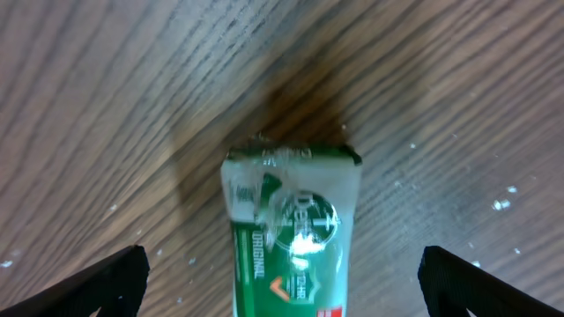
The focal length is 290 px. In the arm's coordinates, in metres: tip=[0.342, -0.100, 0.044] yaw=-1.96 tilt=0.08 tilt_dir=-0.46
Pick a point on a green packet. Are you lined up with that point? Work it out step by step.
Green packet: at (291, 185)
Spot straight below the gripper: (279, 225)
Offset right in the image ≈ 0.005 m
Offset up in the image ≈ 0.017 m
Image right, in the arm's axes = (cos(yaw), sin(yaw)) = (cos(-1.96), sin(-1.96)) = (-0.379, -0.925)
Image up, in the arm's axes = (-sin(yaw), cos(yaw)) = (0.925, -0.379)
Move = offset right · image right + offset up · image up = 0.005 · (-0.379, -0.925) + 0.017 · (0.925, -0.379) = (0.014, -0.011) m
New position = tip + move = (0.342, -0.100) + (0.014, -0.011) = (0.356, -0.111) m
Distance to move = √(0.014² + (-0.011)²) = 0.018 m
Lined up (within 0.02 m)? 0.018 < 0.02, so yes
